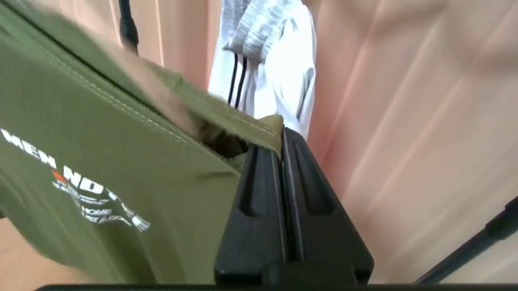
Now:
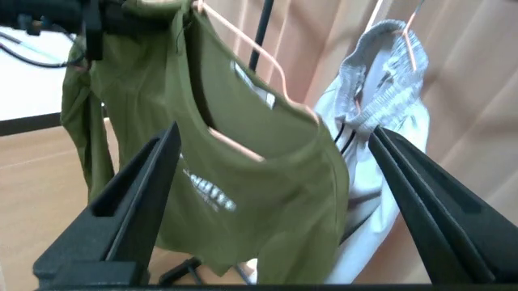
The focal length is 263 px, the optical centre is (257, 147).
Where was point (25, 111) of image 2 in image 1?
out of view
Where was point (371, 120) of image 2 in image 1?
[250, 37]
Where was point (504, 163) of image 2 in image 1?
[403, 58]
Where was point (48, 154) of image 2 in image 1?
out of view
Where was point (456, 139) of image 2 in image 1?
[358, 44]
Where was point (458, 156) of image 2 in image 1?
[363, 62]
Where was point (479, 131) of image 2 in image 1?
[376, 30]
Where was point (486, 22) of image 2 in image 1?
out of view
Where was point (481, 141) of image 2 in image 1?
[379, 40]
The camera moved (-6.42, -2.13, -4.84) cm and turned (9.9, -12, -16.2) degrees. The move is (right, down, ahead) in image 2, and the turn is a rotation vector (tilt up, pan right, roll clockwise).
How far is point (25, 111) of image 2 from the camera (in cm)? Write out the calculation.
Same point in image 1: out of view, so can't triangulate
Estimated depth ~ 141.0 cm
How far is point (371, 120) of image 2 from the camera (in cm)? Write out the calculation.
Same point in image 1: (250, 37)
Lens distortion: small
Without the rotation = (250, 37) rotated by (-9.9, 12, 16.2) degrees = (328, 95)
Shift in x = 328 - 371 = -43 px
Pixels from centre = 328 - 257 = 71 px
Depth = (focal length * move right - pixels from centre * move ahead) / shift = (263 * (-6.42) - 71 * (-4.84)) / (-43) = (-1688.46 - (-343.64)) / (-43) = -1344.82 / (-43) = 31.3 cm
